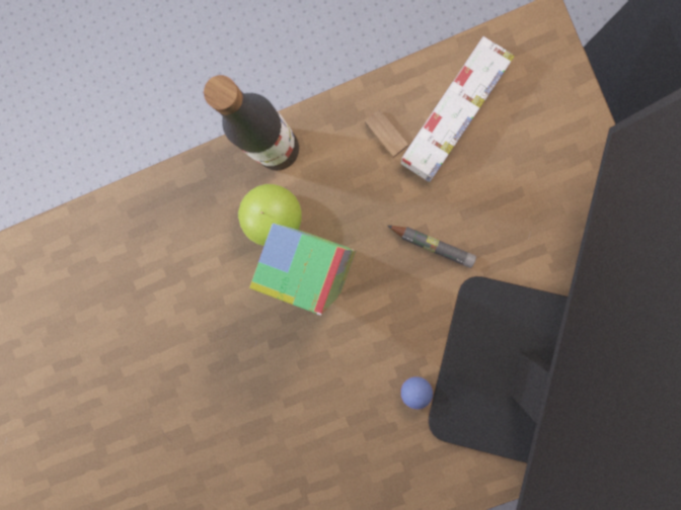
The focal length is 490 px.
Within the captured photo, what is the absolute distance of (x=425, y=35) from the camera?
1.301 metres

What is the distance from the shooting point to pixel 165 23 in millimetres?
1362

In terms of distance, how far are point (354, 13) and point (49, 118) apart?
90.8cm

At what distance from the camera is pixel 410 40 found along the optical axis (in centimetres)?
130.4

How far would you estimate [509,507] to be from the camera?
1.288 m

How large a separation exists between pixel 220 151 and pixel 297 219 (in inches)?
6.18

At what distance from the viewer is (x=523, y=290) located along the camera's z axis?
61.9 cm

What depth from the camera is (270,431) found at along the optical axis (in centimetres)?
65.8

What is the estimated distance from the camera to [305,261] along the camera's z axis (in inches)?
17.74

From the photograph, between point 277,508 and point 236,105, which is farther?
point 277,508

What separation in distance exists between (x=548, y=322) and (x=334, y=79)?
944 mm

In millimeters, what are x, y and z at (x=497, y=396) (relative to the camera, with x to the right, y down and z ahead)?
(200, 181, 622)

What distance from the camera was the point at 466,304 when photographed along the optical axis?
62.5 centimetres

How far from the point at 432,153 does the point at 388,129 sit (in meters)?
0.069

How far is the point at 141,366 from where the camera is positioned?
2.209 ft

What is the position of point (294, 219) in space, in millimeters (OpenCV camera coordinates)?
(-56, -44, 599)

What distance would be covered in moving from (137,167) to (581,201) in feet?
3.830

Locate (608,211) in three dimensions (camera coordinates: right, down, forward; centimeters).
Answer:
(23.9, -3.8, 43.4)

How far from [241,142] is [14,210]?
1.223 meters
